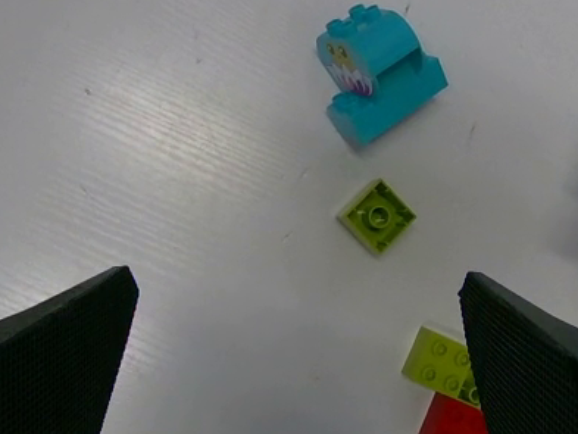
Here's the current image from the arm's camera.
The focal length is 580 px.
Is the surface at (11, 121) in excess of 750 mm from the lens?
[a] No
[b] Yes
a
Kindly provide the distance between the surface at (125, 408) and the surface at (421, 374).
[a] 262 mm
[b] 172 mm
b
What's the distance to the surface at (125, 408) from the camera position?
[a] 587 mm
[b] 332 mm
b
